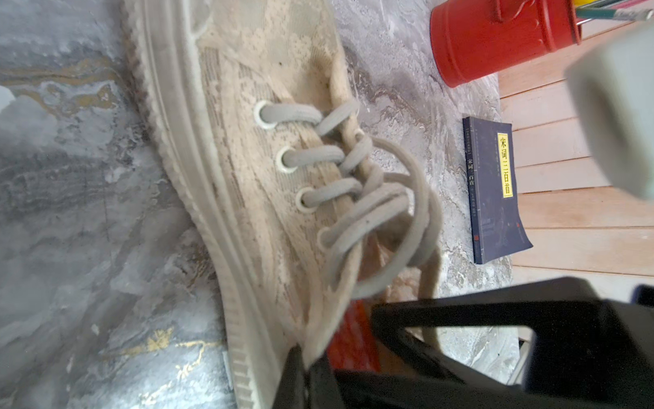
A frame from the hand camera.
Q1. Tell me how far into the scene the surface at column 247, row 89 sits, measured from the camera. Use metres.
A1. 0.100 m

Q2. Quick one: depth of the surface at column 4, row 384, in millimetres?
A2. 78 mm

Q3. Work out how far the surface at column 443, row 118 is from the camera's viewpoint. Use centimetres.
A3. 32.7 cm

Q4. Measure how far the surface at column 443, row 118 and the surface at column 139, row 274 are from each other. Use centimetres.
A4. 32.8 cm

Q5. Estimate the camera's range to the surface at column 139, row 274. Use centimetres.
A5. 10.6 cm

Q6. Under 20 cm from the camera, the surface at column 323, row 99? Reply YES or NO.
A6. YES

